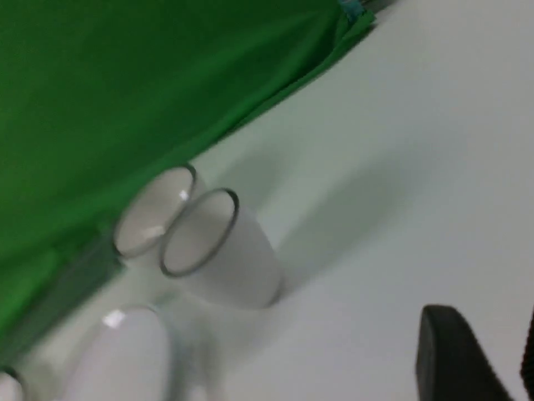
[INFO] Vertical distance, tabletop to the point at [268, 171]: 0.0 cm
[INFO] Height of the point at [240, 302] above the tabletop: 1.9 cm
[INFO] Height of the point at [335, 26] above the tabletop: 3.0 cm
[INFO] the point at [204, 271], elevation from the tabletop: 6.7 cm
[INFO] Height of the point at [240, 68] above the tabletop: 6.0 cm
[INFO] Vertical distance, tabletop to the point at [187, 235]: 7.1 cm
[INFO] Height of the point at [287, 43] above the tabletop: 4.9 cm
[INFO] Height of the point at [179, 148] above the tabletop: 3.0 cm
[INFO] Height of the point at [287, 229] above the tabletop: 0.0 cm
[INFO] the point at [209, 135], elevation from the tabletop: 2.0 cm
